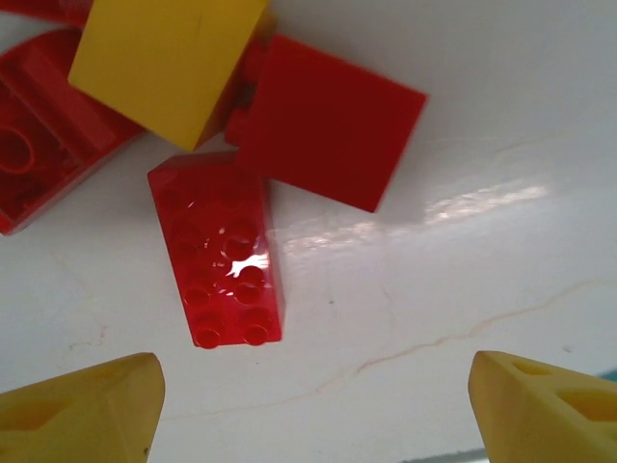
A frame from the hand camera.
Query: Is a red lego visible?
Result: Yes.
